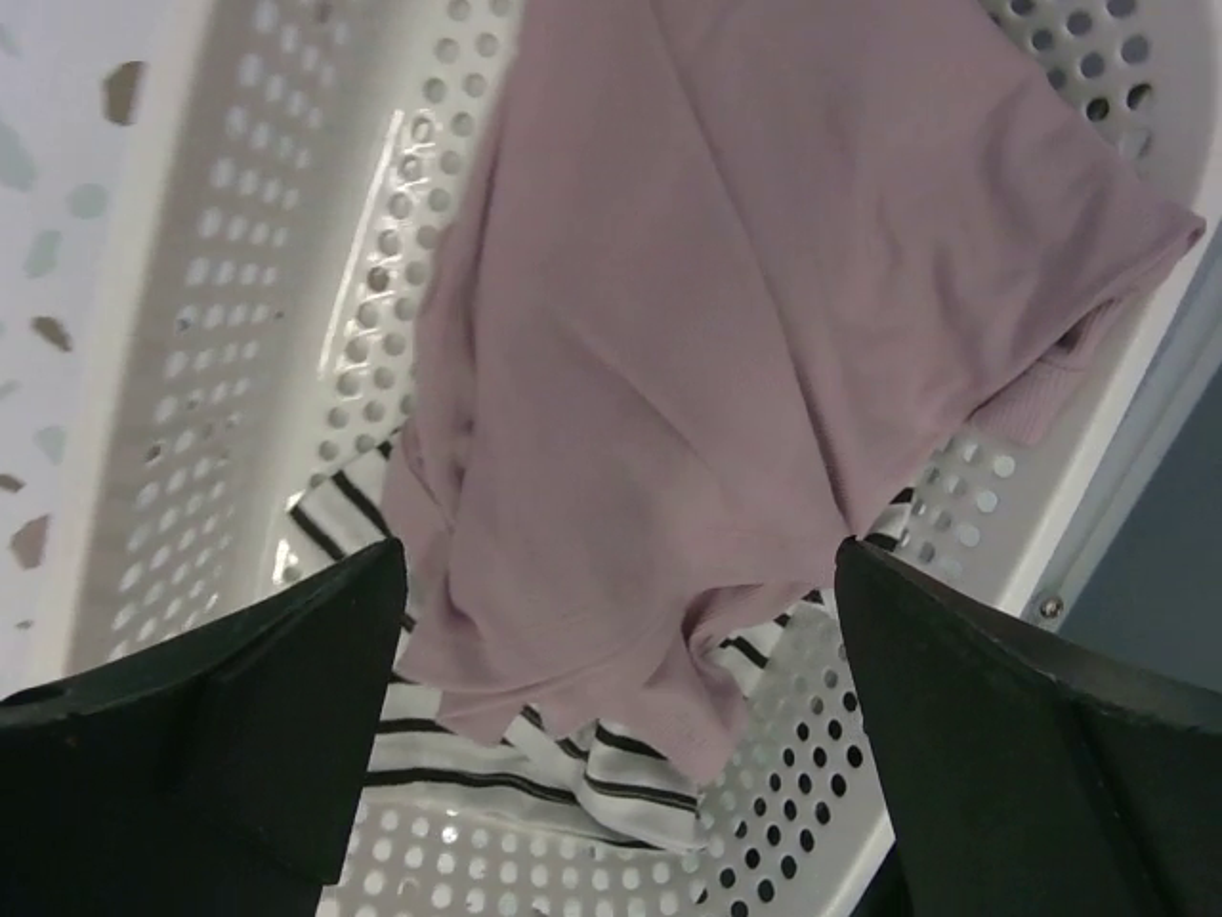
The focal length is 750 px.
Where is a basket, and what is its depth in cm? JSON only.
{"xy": [298, 161], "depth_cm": 19.7}
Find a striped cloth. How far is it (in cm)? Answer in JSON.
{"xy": [596, 784], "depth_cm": 27.3}
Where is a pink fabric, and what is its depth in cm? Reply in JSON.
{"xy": [774, 239], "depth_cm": 20.4}
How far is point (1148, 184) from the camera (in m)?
0.189
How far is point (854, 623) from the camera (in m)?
0.138
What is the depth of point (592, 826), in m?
0.285
